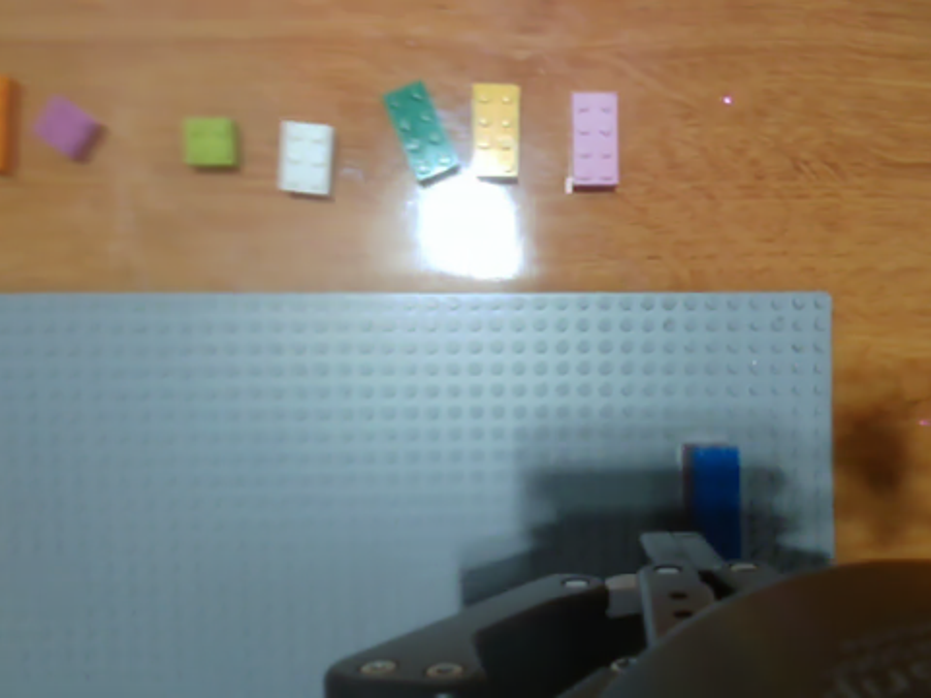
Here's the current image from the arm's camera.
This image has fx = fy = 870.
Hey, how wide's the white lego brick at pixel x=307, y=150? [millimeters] 18
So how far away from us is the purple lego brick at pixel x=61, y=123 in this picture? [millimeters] 303
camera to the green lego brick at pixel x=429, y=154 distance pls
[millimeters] 310
